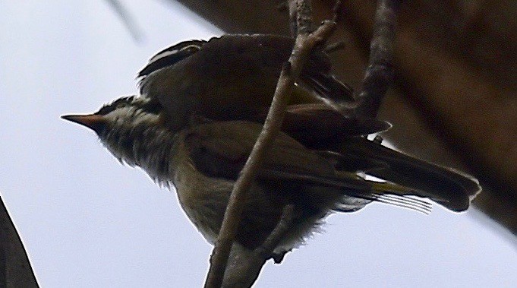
Prompt: Please tell me the depth of the bird near (x=228, y=123) as seen from the camera. A rough figure will do.
Response: 17 in.

Prompt: How much distance separates the camera from the surface at (x=427, y=156)? A rough figure will do.
Response: 16 in.

Prompt: Is it the surface at (x=446, y=121) or the surface at (x=178, y=140) that's closer to the camera?
Response: The surface at (x=446, y=121).

